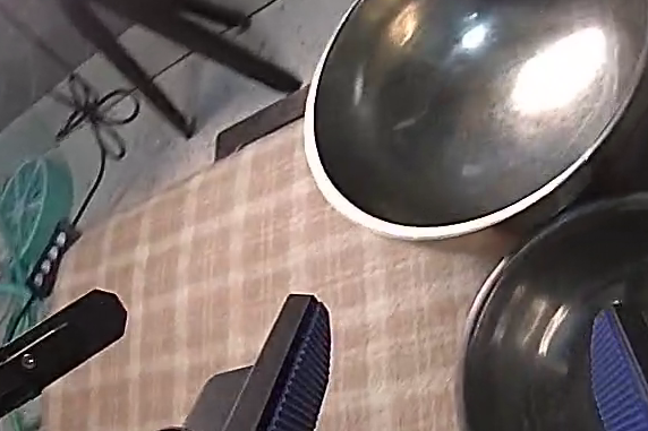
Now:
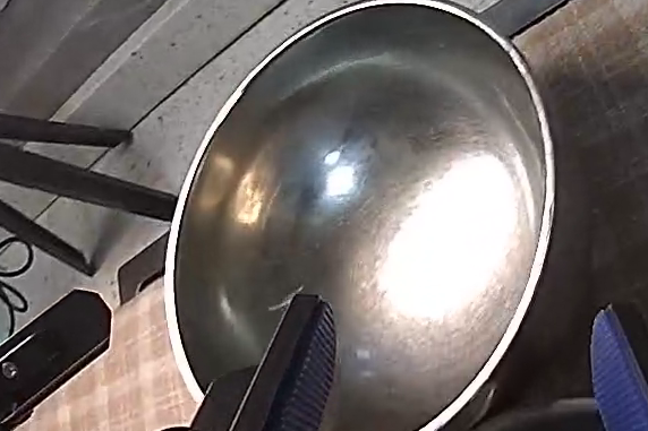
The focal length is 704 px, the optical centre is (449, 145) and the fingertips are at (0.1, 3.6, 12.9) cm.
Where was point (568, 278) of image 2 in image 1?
[639, 139]
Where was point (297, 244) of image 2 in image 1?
[428, 80]
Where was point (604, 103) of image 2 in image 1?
out of view
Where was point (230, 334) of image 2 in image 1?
[362, 133]
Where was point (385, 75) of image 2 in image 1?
out of view
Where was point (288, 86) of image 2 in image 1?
out of view
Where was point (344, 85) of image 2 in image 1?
out of view
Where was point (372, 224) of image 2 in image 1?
[492, 72]
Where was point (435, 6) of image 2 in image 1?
out of view
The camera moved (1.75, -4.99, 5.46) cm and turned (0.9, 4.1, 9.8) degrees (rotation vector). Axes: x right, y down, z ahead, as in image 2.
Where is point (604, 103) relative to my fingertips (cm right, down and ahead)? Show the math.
Match in image 1: out of view, so can't triangulate
Depth ~ 23.9 cm
Right of the camera = (x - centre x) * depth / focal length = (604 - 449) * 23.9 / 704 = 5.3 cm
Down from the camera = (y - centre y) * depth / focal length = (103 - 145) * 23.9 / 704 = -1.4 cm
From the fingertips = (right, down, depth) - fingertips = (5.3, -1.4, 23.9) - (0.1, 3.6, 12.9) = (5.2, -5.0, 11.0) cm
Between the fingers? no
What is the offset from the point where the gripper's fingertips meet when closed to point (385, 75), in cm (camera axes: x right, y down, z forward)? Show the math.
Match in image 1: out of view, so can't triangulate
Depth ~ 22.2 cm
Right of the camera = (x - centre x) * depth / focal length = (385 - 449) * 22.2 / 704 = -2.0 cm
Down from the camera = (y - centre y) * depth / focal length = (75 - 145) * 22.2 / 704 = -2.2 cm
From the fingertips = (right, down, depth) - fingertips = (-2.0, -2.2, 22.2) - (0.1, 3.6, 12.9) = (-2.1, -5.8, 9.3) cm
Between the fingers? no
